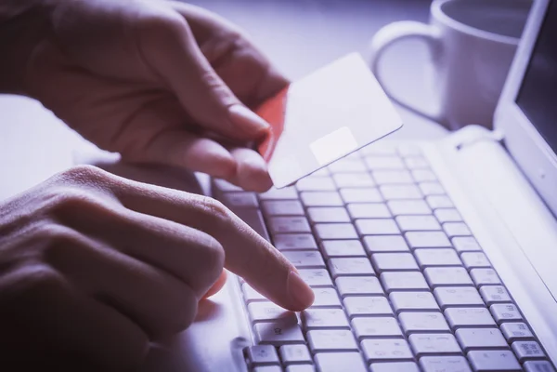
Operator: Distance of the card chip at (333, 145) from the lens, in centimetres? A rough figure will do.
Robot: 46 cm.
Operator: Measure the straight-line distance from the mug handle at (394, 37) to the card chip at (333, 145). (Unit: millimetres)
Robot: 131 mm.
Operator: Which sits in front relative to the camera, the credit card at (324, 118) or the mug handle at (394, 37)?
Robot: The credit card.
